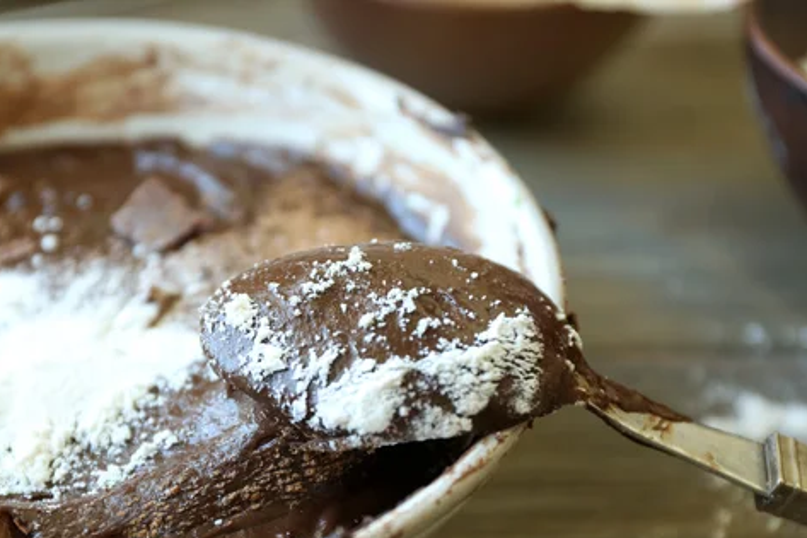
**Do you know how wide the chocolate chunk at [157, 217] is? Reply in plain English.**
The span of the chocolate chunk at [157, 217] from edge to edge is 0.014 m.

